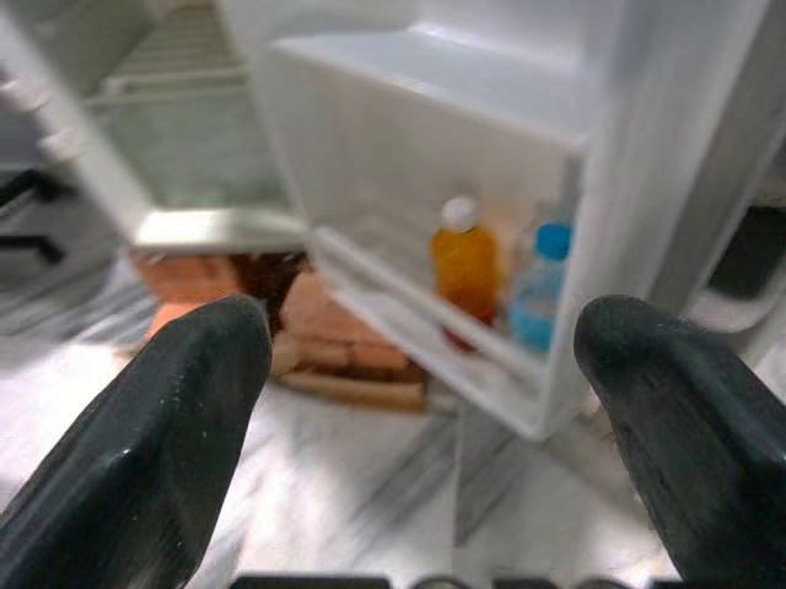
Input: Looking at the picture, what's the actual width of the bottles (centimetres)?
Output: 5.8
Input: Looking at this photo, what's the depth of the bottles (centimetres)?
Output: 47.3
